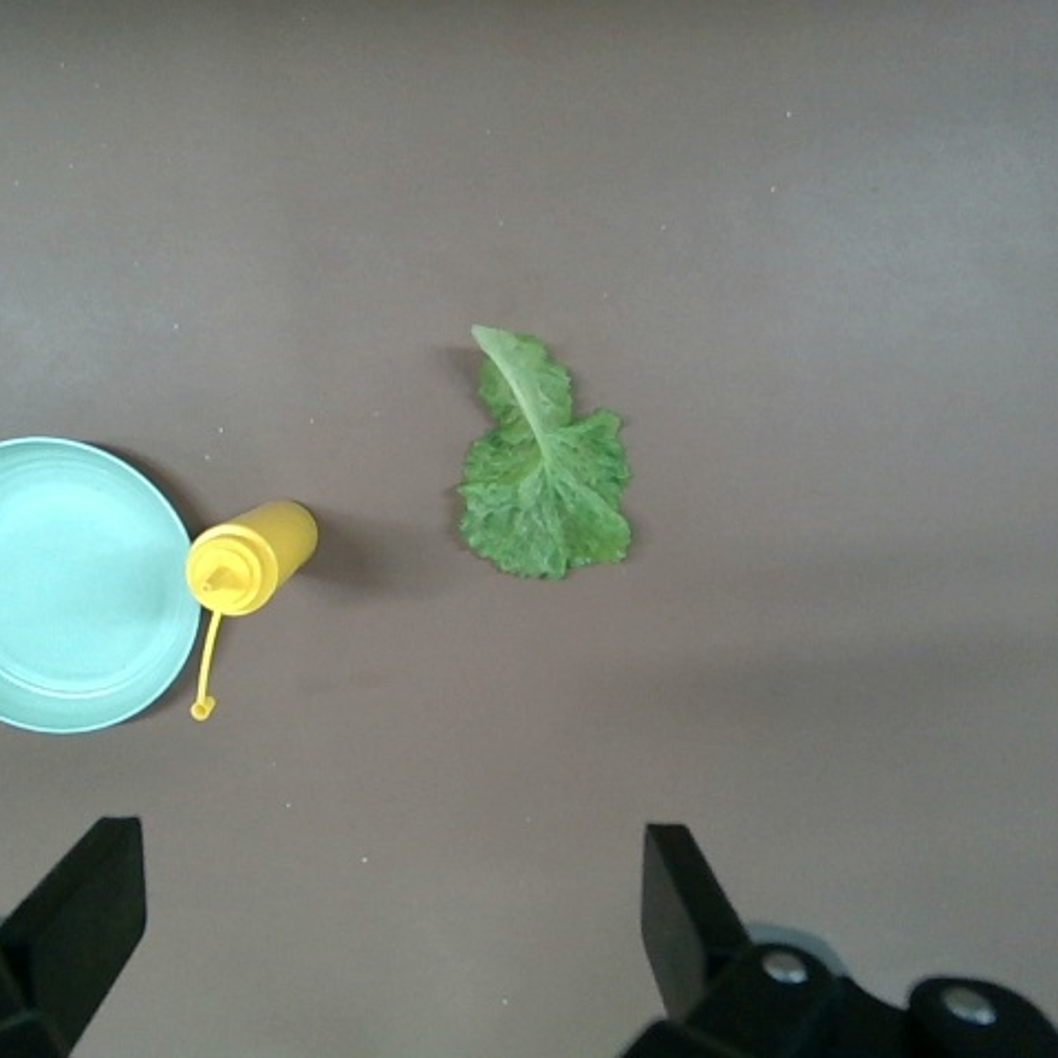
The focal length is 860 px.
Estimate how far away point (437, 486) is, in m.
0.568
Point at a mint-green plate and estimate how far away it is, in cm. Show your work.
Position in the image: (47, 580)
Edges: (25, 439), (69, 731)
Size in the image = sqrt((69 - 25)^2 + (731 - 439)^2) = 295 px
Actual size ≈ 19.7 cm
Distance = focal length * actual size / size in the image = 860 * 19.7 / 295 = 57.4 cm
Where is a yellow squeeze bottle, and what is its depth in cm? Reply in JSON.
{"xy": [254, 556], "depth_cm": 42.3}
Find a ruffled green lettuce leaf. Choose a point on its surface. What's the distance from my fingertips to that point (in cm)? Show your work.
Where the fingertips would meet: pixel (401, 843), depth ≈ 16.4 cm
Ruffled green lettuce leaf: pixel (545, 474), depth ≈ 54.5 cm
Ahead = object depth - fingertip depth = 54.5 - 16.4 = 38.1 cm
Right of the fingertips ≈ 6.7 cm
Down from the fingertips ≈ -9.7 cm
Total distance = sqrt(ahead^2 + right^2 + down^2) = sqrt(38.1^2 + 6.7^2 + (-9.7)^2) = 39.9 cm
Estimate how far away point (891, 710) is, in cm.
58.7
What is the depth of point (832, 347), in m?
0.551
